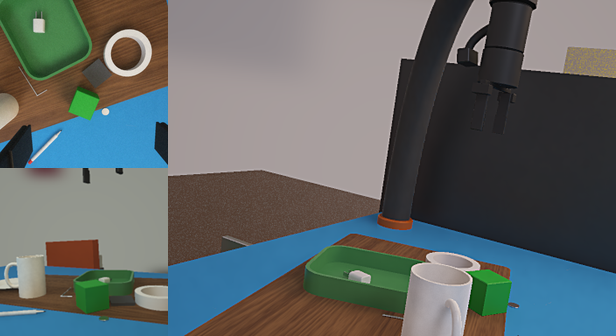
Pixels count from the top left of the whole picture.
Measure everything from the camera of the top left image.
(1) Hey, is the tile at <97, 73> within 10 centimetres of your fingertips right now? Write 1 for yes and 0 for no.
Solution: 0
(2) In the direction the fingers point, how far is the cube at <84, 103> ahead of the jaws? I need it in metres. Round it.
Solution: about 0.22 metres
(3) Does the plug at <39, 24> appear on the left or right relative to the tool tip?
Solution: left
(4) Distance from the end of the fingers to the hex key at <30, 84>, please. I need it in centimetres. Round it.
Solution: about 31 centimetres
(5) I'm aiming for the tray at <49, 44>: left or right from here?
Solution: left
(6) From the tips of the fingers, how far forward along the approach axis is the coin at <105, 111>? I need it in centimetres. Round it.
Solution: about 27 centimetres
